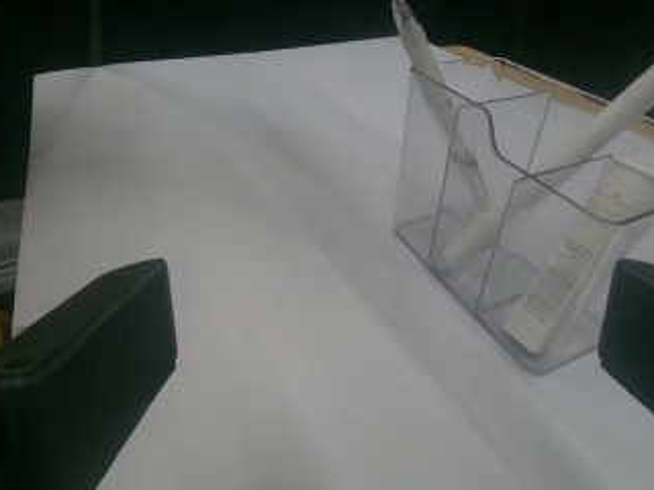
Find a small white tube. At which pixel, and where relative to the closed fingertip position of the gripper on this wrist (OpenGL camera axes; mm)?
[581, 256], offset (80, 2, -45)

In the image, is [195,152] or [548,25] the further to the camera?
[548,25]

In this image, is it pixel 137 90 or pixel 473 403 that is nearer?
pixel 473 403

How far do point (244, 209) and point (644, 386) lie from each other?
253 millimetres

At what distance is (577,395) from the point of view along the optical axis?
190 millimetres

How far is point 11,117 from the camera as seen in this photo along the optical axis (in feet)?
3.96

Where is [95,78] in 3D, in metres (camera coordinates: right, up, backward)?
(-0.253, 0.182, -0.489)

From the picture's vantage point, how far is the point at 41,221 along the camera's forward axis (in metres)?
0.28

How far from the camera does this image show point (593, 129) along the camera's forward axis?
7.38 inches

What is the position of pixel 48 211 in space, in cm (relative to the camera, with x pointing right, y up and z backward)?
(-18.2, 2.2, -29.4)

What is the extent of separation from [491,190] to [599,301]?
6.2 centimetres

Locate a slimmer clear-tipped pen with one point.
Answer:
(426, 56)

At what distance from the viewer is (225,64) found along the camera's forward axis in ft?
1.76

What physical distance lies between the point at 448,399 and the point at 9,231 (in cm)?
161.8

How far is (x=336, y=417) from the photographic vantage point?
7.11 inches

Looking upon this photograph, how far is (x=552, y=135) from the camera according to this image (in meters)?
0.22

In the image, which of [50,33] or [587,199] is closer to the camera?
[587,199]

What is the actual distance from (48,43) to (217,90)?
93.2 centimetres

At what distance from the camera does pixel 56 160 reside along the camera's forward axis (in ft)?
1.14
